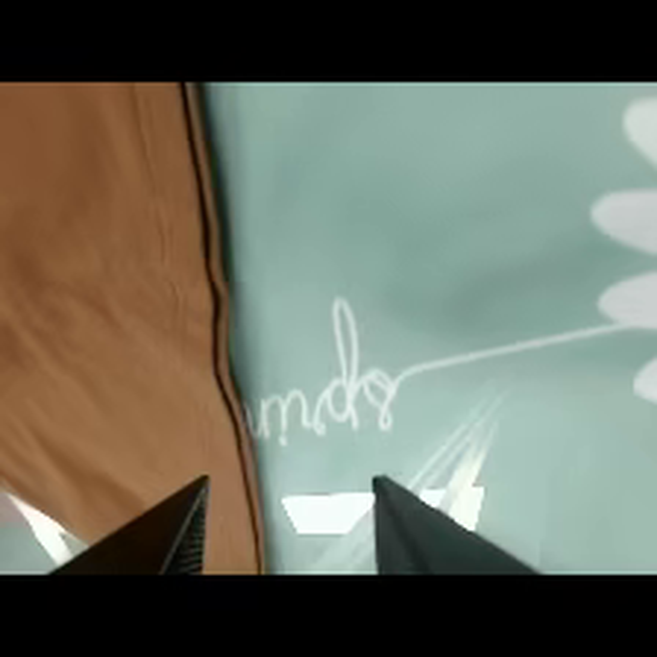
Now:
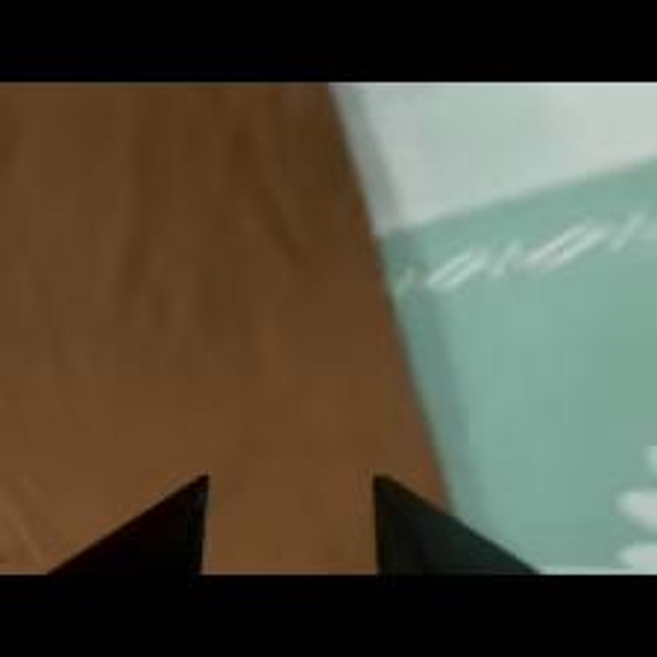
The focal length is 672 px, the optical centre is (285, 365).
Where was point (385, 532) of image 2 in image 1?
on the gripper
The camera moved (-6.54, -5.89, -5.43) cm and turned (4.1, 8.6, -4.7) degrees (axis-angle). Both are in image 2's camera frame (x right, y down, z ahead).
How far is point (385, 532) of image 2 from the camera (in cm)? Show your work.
In image 1: it moves with the camera, so can't triangulate
Depth ≈ 17.9 cm
